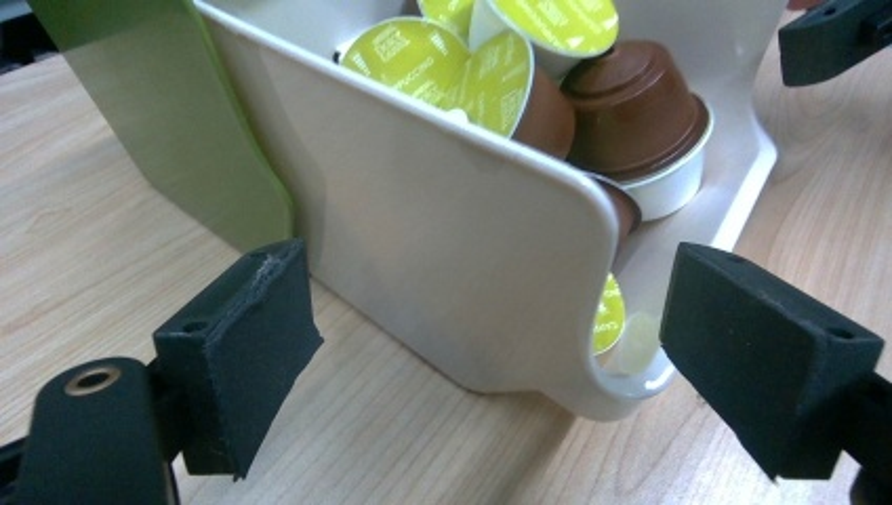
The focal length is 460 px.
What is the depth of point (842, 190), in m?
0.231
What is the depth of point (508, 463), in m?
0.150
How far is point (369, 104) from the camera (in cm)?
9.2
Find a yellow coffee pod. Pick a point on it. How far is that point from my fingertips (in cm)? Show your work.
Where the fingertips would meet: pixel (485, 283), depth ≈ 11.4 cm
Yellow coffee pod: pixel (407, 53), depth ≈ 15.7 cm
Ahead = object depth − fingertip depth = 15.7 − 11.4 = 4.3 cm
Right of the fingertips ≈ -2.3 cm
Down from the fingertips ≈ -7.6 cm
Distance = √(ahead² + right² + down²) = √(4.3² + (-2.3)² + (-7.6)²) = 9.0 cm
